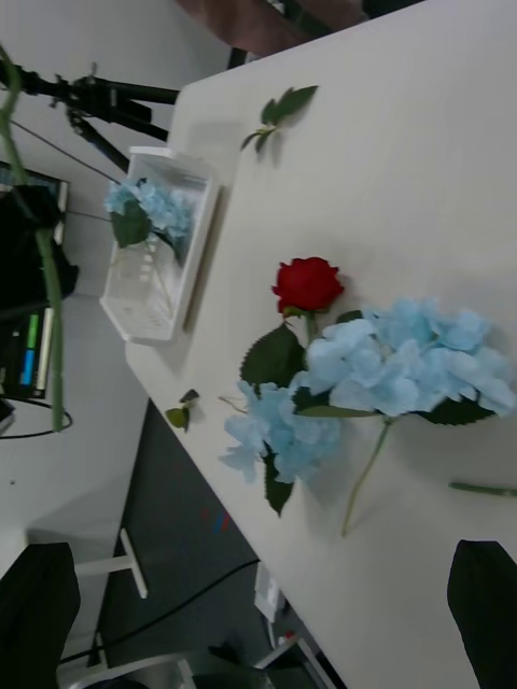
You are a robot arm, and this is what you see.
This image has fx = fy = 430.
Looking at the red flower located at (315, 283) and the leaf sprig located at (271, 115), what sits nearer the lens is the red flower.
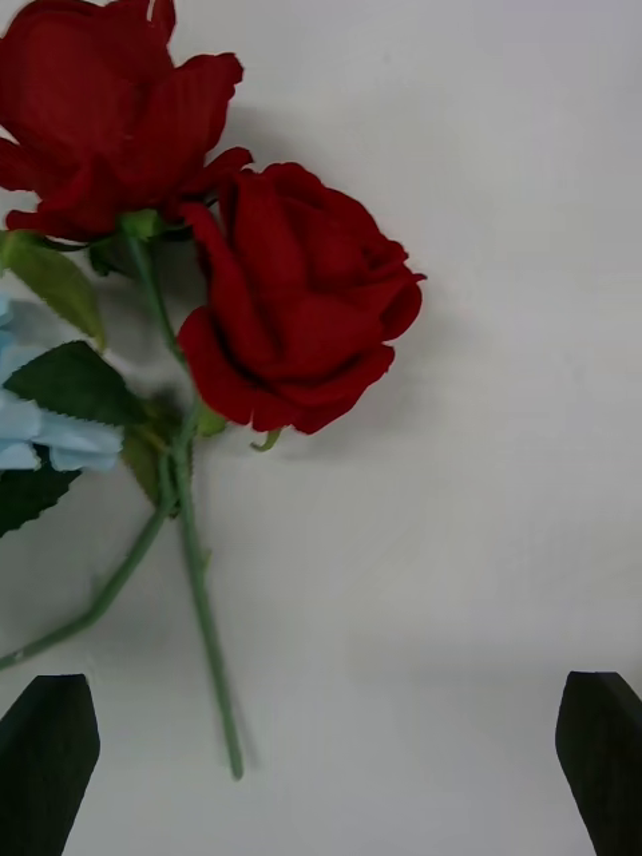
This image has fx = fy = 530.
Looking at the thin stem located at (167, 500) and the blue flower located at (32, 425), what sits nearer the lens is the blue flower.
